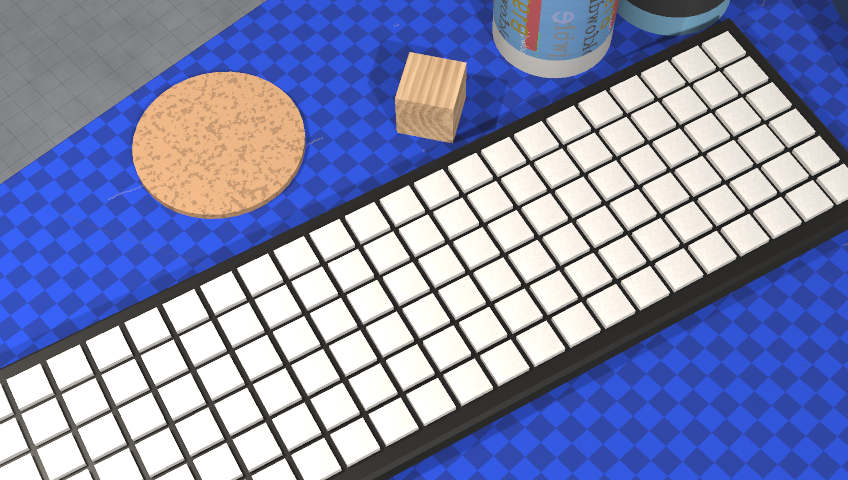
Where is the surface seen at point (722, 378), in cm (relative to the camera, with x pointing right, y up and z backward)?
(13.7, -6.3, -58.3)

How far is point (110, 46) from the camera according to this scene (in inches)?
60.07

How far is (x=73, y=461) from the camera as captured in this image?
0.55 metres

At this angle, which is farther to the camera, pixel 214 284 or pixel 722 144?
pixel 722 144

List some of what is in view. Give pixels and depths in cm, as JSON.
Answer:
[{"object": "keyboard", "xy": [446, 287], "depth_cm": 58.9}]

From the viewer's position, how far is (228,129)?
65.1cm

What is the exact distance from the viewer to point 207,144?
646 millimetres

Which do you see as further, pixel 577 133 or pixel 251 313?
pixel 577 133

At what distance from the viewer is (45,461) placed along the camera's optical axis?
0.55m

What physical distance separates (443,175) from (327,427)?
5.52 inches

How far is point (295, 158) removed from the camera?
641 millimetres

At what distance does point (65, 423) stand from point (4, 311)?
0.08 meters

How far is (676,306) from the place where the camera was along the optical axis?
58.6cm

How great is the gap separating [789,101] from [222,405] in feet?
1.05

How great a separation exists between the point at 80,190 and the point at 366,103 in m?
0.15

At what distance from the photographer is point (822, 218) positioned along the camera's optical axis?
608 mm

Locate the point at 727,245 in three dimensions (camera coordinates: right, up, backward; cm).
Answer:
(14.3, -0.3, -59.8)

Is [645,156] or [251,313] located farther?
[645,156]
